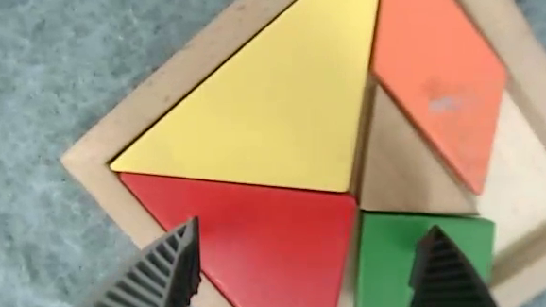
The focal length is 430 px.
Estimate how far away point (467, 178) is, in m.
0.11
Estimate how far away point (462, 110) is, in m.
0.10
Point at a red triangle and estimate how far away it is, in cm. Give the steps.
Pixel: (265, 264)
Opposite edges: (217, 287), (322, 192)
Size in pixels = sqrt((322 - 217)**2 + (287 - 192)**2) = 142 px
Actual size ~ 4.1 cm
Depth = focal length * actual size / size in pixels = 430 * 4.1 / 142 = 12.4 cm
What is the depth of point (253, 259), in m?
0.12
